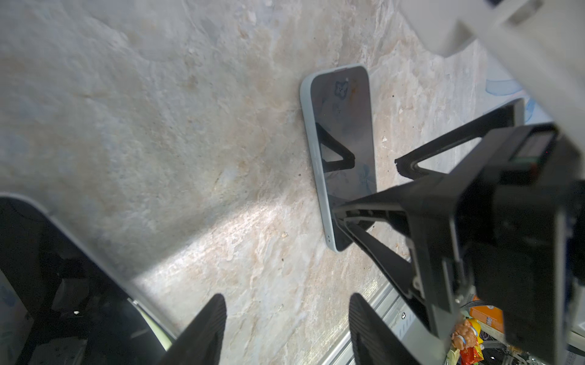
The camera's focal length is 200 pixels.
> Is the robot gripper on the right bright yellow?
No, the gripper on the right is black.
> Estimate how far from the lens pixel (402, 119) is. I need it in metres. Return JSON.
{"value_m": 0.244}
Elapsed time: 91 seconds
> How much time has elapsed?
91 seconds
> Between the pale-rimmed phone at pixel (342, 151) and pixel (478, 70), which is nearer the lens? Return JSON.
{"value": "pale-rimmed phone at pixel (342, 151)"}
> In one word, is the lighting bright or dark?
Bright
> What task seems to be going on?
A robot gripper seems to be picking up or placing a slim, dark-faced device on a surface.
